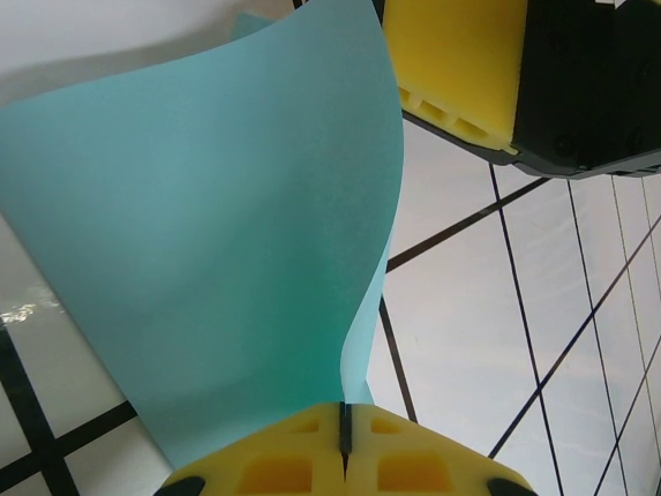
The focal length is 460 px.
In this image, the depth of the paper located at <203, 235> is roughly 10.6 cm.
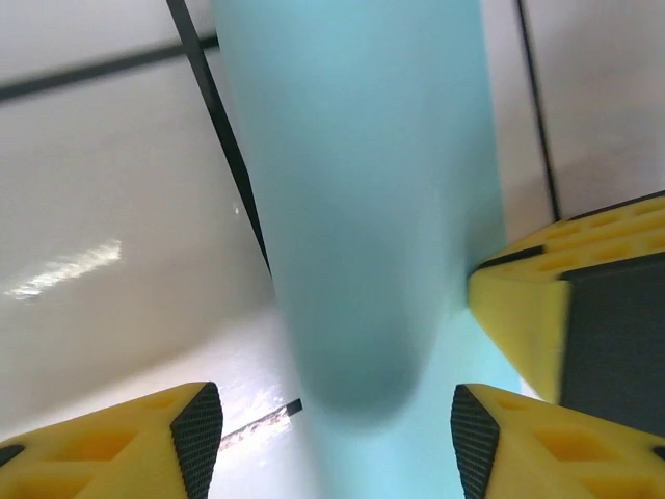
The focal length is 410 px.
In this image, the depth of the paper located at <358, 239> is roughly 11.8 cm.
